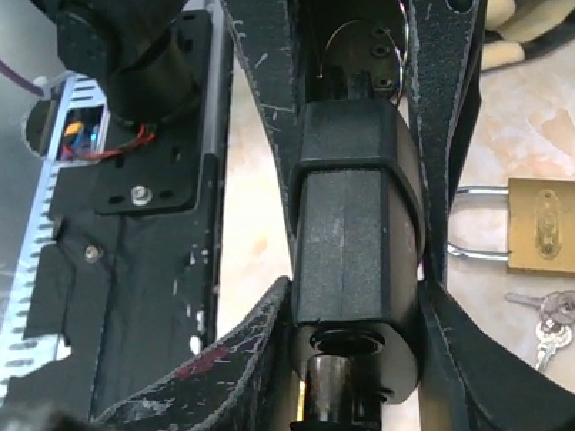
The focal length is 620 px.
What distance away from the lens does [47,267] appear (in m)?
0.433

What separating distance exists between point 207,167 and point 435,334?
36.5 centimetres

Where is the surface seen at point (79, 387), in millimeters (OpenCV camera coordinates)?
(-119, 100, 383)

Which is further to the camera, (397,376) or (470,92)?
(470,92)

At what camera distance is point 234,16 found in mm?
147

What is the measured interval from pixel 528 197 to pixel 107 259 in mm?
278

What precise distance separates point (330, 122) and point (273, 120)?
32 millimetres

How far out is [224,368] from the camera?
0.093 metres

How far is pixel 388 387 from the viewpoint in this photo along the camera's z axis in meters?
0.119

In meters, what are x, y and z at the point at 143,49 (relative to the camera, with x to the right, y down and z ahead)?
(-0.087, -0.103, 0.398)

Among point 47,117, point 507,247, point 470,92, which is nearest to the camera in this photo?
point 470,92

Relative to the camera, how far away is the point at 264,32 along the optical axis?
14.6cm

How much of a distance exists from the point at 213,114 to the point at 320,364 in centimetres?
38.8

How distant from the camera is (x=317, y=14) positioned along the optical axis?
16.7 centimetres

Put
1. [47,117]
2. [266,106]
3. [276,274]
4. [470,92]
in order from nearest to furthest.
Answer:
1. [266,106]
2. [470,92]
3. [276,274]
4. [47,117]

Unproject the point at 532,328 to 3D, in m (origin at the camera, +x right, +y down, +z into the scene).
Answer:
(0.145, 0.067, 0.349)

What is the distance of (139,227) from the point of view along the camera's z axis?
0.440 meters

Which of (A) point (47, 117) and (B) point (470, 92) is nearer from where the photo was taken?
(B) point (470, 92)

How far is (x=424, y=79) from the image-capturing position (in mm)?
143

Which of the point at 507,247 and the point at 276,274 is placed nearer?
the point at 507,247

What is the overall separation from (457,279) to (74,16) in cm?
27.3

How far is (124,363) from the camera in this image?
1.279 ft

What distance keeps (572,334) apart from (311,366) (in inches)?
11.27
